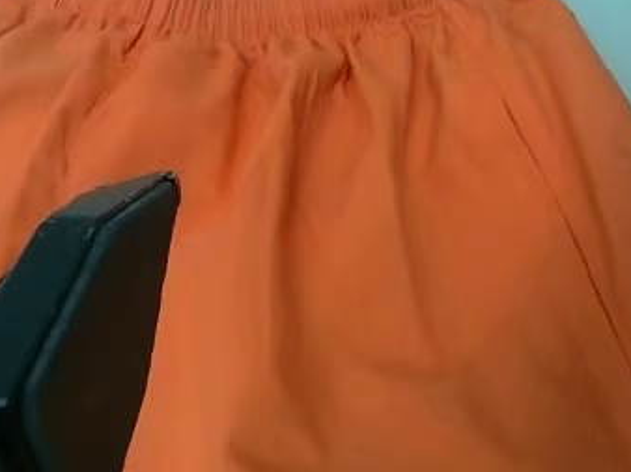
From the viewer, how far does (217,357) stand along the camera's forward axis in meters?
0.219

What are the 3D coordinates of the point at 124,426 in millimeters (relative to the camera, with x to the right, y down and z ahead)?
(-21, 21, 84)

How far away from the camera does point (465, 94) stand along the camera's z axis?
247 mm

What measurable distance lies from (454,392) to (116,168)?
132 millimetres

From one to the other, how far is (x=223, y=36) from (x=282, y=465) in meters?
0.157

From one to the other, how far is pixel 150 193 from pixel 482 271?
14.6 cm

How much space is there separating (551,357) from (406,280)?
1.85 inches

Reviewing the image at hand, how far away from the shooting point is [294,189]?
0.785ft

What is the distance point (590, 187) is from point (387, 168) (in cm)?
6.3

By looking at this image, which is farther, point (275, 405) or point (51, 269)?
point (275, 405)

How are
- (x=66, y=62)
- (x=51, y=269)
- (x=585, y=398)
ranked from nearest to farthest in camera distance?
(x=51, y=269), (x=585, y=398), (x=66, y=62)

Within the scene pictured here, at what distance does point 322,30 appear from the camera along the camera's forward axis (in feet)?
0.886

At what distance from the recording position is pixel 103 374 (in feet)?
0.251

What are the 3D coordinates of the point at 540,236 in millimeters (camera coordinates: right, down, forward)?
(68, 0, 220)

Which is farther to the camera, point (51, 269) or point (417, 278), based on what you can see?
point (417, 278)

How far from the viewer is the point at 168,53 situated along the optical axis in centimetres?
26.9

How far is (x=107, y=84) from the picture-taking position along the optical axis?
0.270 m

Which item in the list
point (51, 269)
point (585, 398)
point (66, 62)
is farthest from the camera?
point (66, 62)

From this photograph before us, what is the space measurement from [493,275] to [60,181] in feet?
0.487

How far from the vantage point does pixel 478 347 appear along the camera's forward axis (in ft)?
0.693

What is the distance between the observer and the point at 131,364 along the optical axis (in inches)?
3.37

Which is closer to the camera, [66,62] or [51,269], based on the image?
[51,269]

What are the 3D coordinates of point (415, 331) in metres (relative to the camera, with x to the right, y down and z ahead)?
(0.029, 0.028, 0.217)
